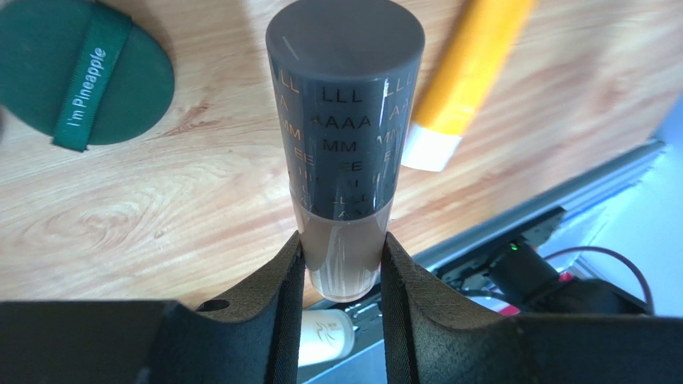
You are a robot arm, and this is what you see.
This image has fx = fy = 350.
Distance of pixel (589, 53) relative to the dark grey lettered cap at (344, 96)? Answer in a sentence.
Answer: The estimated distance from pixel (589, 53) to the dark grey lettered cap at (344, 96) is 0.280 metres.
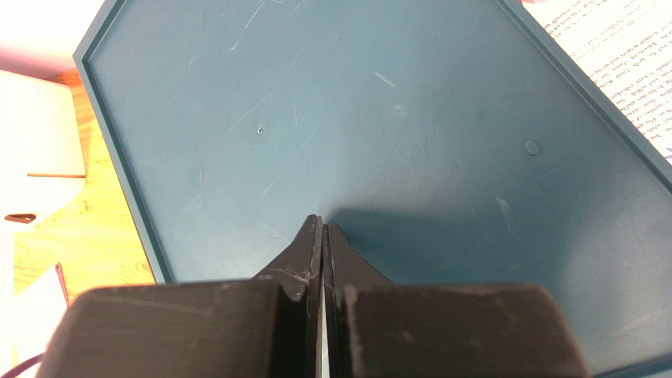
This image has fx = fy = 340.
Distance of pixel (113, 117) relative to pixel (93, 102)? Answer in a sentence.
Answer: The estimated distance from pixel (113, 117) to pixel (93, 102) is 0.022 metres.
